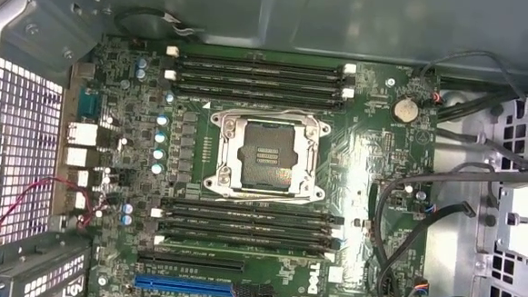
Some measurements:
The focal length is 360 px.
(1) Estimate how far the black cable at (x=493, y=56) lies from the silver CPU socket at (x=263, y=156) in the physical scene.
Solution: 0.194 meters
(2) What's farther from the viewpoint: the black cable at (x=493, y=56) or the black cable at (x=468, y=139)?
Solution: the black cable at (x=468, y=139)
